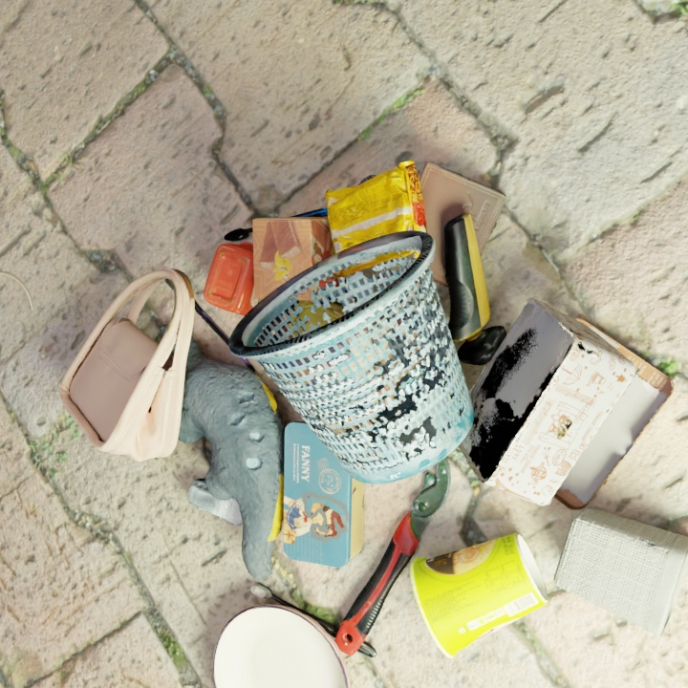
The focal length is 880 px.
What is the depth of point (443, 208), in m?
0.98
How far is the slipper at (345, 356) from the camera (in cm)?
103.0
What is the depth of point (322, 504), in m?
1.01
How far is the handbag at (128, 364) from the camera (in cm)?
110.9
